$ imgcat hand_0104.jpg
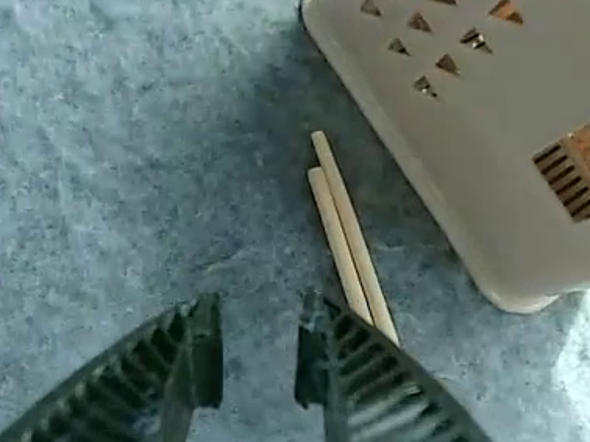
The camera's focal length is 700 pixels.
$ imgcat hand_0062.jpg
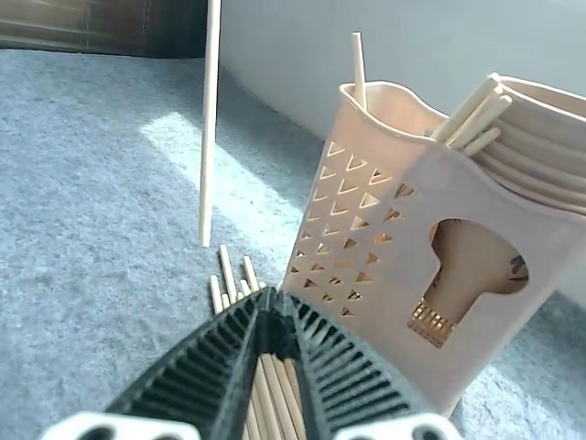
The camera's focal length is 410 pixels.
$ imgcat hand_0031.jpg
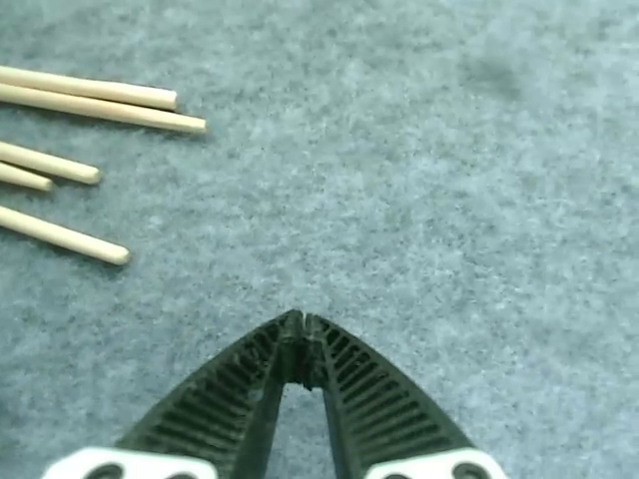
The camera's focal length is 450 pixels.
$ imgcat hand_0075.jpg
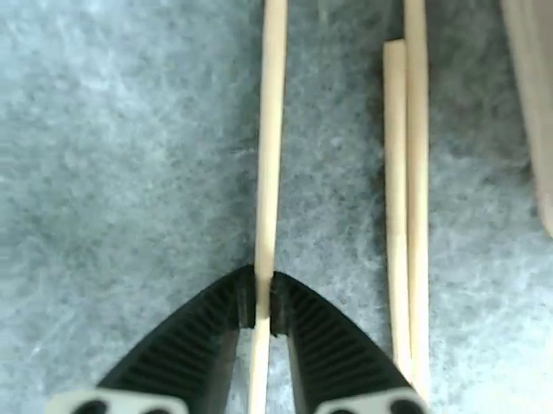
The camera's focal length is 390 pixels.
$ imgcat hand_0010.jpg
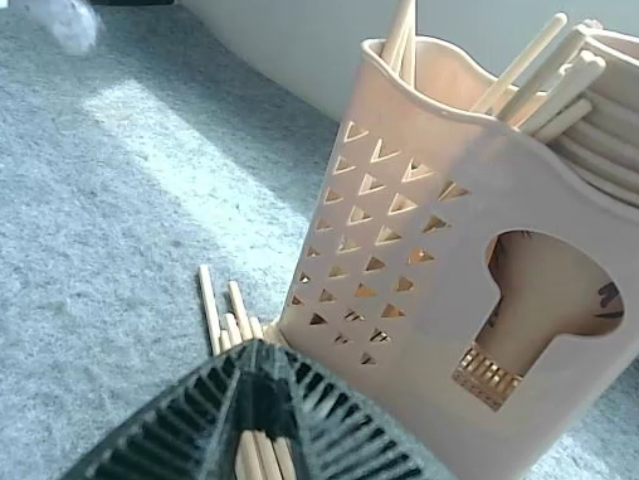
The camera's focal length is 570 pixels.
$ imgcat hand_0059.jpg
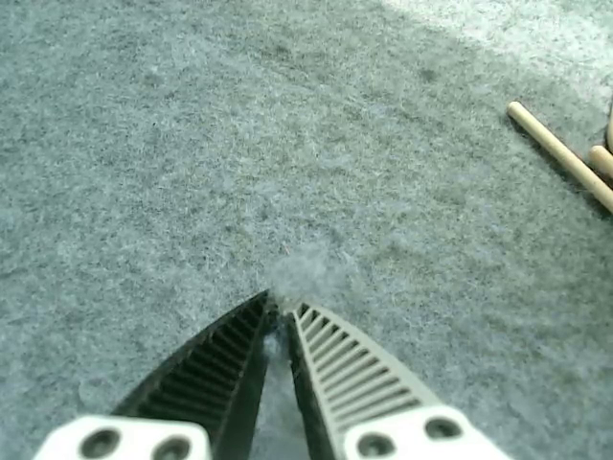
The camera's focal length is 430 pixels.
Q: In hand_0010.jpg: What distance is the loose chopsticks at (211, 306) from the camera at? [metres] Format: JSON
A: {"estimate_m": 0.303}
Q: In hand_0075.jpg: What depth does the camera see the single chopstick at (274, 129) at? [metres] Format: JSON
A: {"estimate_m": 0.107}
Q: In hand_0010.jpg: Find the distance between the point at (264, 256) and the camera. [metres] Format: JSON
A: {"estimate_m": 0.363}
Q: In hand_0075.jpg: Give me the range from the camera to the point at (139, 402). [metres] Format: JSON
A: {"estimate_m": 0.072}
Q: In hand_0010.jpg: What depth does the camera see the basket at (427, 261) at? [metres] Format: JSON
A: {"estimate_m": 0.227}
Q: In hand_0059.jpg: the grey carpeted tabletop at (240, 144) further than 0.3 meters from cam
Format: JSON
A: {"estimate": false}
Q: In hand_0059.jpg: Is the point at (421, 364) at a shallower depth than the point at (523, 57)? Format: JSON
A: {"estimate": true}
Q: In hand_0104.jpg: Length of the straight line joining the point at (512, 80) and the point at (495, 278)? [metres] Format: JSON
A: {"estimate_m": 0.081}
